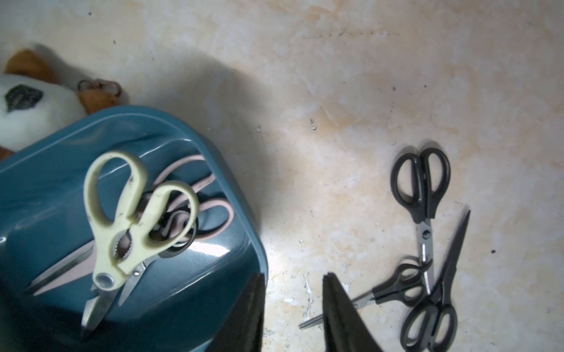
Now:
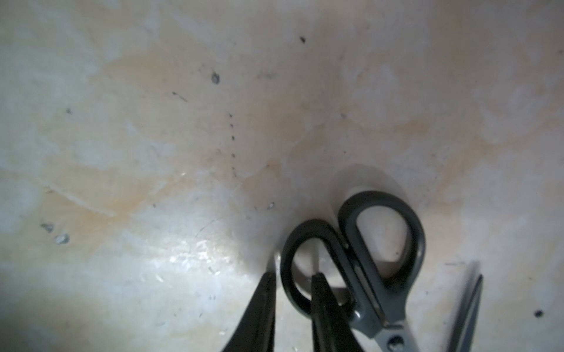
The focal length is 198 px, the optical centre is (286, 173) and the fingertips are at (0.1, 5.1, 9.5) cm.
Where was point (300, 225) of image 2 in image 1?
[403, 155]
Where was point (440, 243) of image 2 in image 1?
[454, 189]
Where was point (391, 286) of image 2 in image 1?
[433, 197]
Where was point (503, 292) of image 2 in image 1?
[478, 230]
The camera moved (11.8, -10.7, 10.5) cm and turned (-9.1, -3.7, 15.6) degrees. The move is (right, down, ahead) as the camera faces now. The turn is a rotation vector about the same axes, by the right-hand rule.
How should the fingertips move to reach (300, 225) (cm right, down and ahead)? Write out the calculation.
Match in image 1: (403, 155)
Lens distortion: small
Without the rotation = (403, 155) rotated by (9.1, 3.7, -15.6) degrees = (412, 86)
Shift in y = 86 - 225 = -139 px
Pixels from centre = 86 - 173 = -87 px
Depth = (focal length * move down - pixels from centre * move ahead) / shift = (198 * (-10.7) - (-87) * 10.5) / (-139) = (-2118.6 - (-913.5)) / (-139) = -1205.1 / (-139) = 8.7 cm
Right of the camera = (x - centre x) * depth / focal length = (300 - 286) * 8.7 / 198 = 0.6 cm
Down from the camera = (y - centre y) * depth / focal length = (225 - 173) * 8.7 / 198 = 2.3 cm
Offset = (right, down, depth) - fingertips = (0.6, 2.3, 8.7) - (0.1, 5.1, 9.5) = (0.5, -2.8, -0.8) cm
Is that point where the fingertips would close? no
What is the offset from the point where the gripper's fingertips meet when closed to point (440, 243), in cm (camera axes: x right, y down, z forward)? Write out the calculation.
Match in image 1: (454, 189)
Lens distortion: small
Without the rotation = (454, 189) rotated by (9.1, 3.7, -15.6) degrees = (474, 107)
Shift in y = 107 - 243 = -136 px
Pixels from centre = 107 - 173 = -66 px
Depth = (focal length * move down - pixels from centre * move ahead) / shift = (198 * (-10.7) - (-66) * 10.5) / (-136) = (-2118.6 - (-693)) / (-136) = -1425.6 / (-136) = 10.5 cm
Right of the camera ≈ 8.1 cm
Down from the camera ≈ 3.5 cm
Offset = (right, down, depth) - fingertips = (8.1, 3.5, 10.5) - (0.1, 5.1, 9.5) = (8.0, -1.6, 1.0) cm
Is that point where the fingertips would close? no
